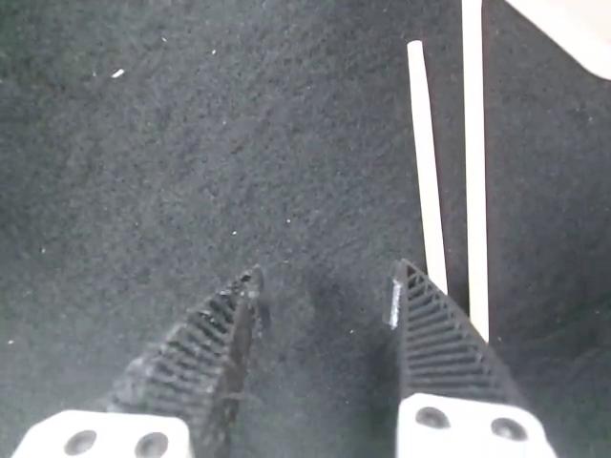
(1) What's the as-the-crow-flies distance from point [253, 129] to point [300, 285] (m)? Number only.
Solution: 0.054
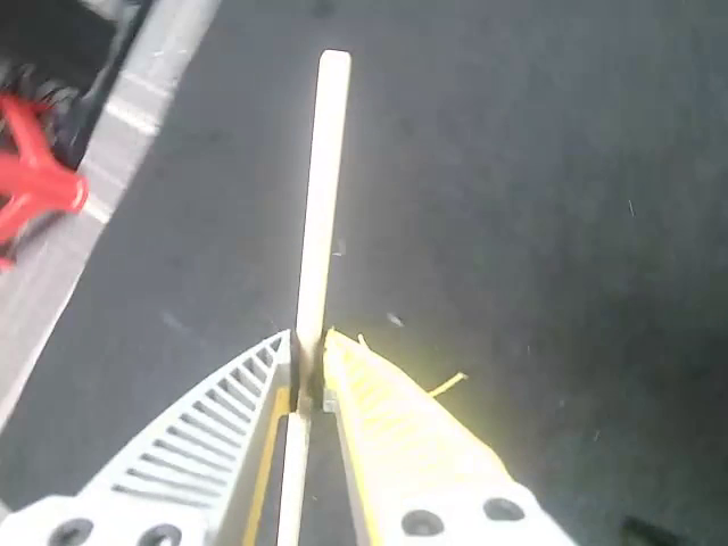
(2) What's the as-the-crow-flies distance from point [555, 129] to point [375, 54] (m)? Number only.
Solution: 0.092
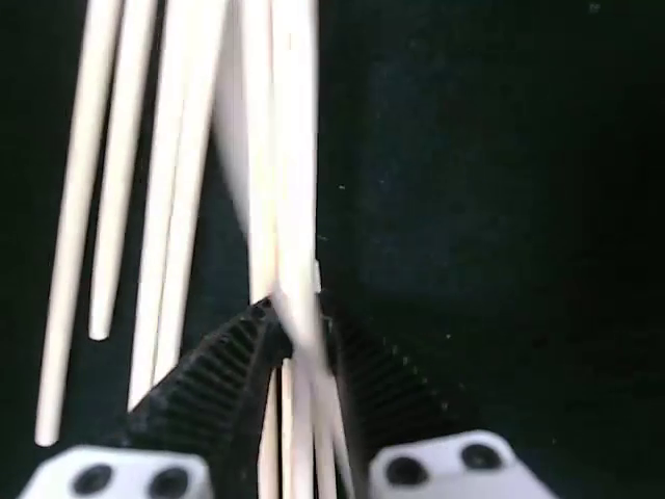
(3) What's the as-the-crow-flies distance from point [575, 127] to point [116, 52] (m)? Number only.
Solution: 0.101
